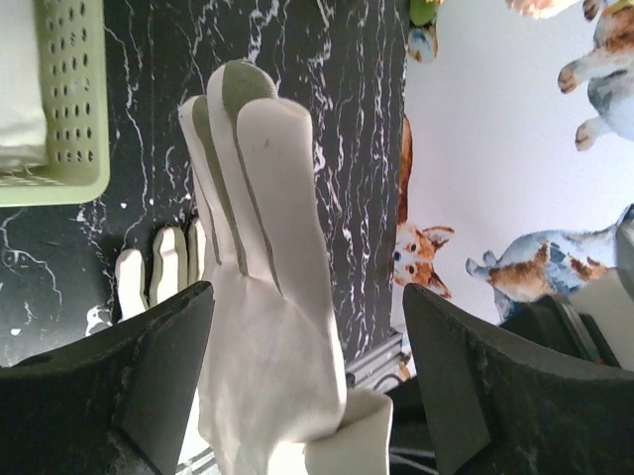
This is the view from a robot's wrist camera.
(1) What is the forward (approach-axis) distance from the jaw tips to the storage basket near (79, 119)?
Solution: 14.1 centimetres
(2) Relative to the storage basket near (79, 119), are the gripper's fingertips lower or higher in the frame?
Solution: lower
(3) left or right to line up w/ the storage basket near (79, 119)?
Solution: left
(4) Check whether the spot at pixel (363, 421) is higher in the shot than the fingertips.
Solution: no
